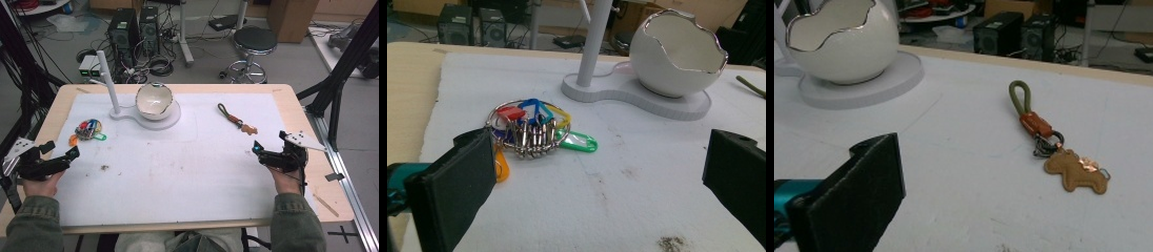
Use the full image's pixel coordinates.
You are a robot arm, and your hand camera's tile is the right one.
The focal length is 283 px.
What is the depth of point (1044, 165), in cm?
25.8
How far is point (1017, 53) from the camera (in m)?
1.765
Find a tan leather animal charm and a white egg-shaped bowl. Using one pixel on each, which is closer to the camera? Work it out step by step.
Tan leather animal charm: at (1058, 152), depth: about 27.0 cm
White egg-shaped bowl: at (840, 38), depth: about 31.9 cm
Compare the depths: 27.0 < 31.9
Closer: tan leather animal charm
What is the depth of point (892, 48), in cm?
38.0
